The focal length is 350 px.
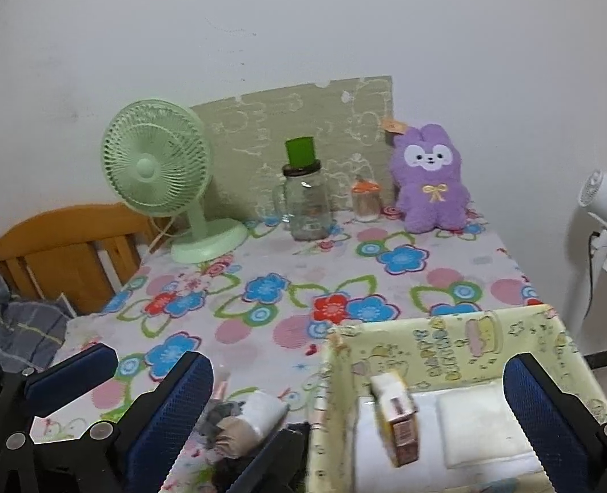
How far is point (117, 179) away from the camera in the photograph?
22.31 inches

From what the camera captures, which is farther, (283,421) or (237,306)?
(237,306)

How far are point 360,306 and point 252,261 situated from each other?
0.796 ft

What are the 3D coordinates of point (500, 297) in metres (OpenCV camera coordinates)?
(0.257, 0.068, 0.409)

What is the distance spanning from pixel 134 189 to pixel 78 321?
1.432ft

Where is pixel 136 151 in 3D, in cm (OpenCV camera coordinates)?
(-28.2, -15.7, 52.6)

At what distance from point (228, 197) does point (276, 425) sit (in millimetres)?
585

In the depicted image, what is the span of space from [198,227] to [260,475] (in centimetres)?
65.9

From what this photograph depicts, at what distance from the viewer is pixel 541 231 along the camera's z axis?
0.715m

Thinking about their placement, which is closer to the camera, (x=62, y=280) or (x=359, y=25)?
(x=359, y=25)

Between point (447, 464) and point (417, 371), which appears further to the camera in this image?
point (417, 371)

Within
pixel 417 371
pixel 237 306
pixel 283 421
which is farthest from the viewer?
pixel 237 306

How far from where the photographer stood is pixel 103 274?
0.949 metres

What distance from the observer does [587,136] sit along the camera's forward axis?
0.588 metres

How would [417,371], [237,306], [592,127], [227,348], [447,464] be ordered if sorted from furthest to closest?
1. [592,127]
2. [237,306]
3. [227,348]
4. [417,371]
5. [447,464]

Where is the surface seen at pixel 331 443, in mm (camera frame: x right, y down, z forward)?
(14, 125, 199)

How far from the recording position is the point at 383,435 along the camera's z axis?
0.779 ft

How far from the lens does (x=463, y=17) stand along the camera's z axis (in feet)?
1.776

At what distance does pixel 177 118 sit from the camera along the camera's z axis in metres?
0.517

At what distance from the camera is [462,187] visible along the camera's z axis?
0.594 meters

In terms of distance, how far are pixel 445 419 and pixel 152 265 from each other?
0.632m

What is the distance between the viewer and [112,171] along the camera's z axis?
0.563 m

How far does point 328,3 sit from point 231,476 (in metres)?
0.750
